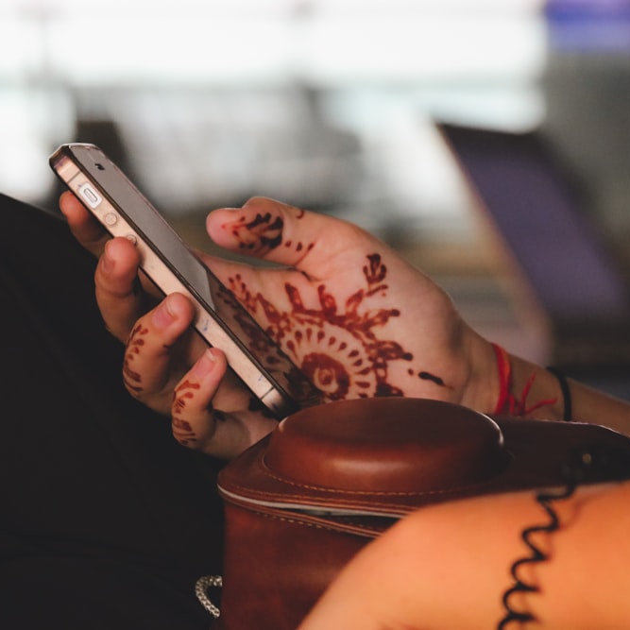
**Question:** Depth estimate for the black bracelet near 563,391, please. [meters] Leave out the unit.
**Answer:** 0.633

